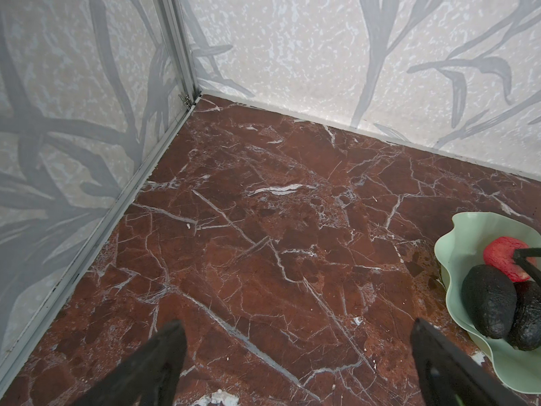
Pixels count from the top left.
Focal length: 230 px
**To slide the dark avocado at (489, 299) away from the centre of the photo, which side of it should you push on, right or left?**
Left.

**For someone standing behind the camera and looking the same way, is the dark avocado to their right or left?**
Right.

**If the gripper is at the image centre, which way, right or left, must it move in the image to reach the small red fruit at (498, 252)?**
Right.

